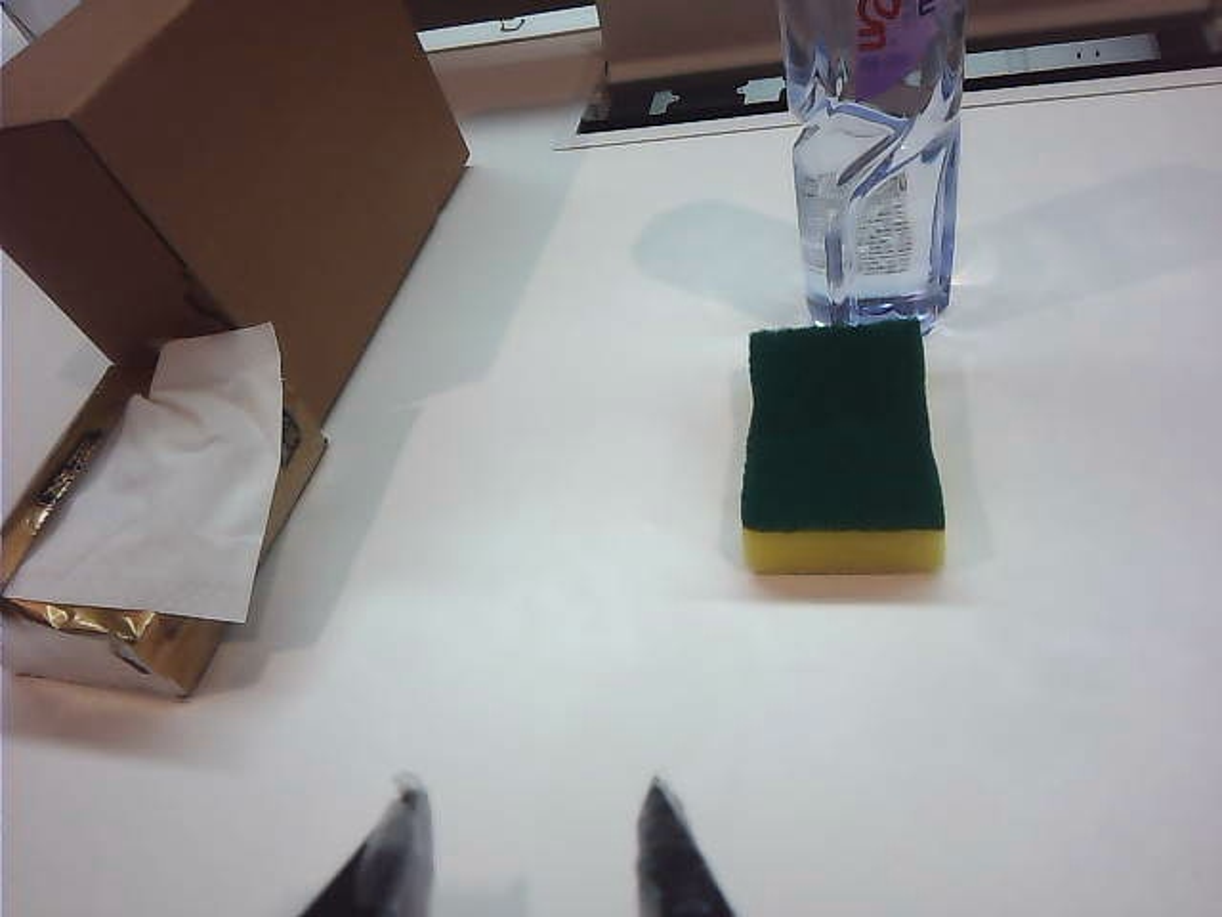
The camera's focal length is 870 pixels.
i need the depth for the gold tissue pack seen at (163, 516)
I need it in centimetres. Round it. The camera is 34 centimetres from the gold tissue pack seen at (163, 516).
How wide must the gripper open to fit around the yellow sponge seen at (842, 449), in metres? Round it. 0.07 metres or so.
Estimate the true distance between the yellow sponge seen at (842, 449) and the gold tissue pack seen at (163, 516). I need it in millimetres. That's roughly 264 millimetres.
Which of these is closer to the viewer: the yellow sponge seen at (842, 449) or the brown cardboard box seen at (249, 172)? Closer: the yellow sponge
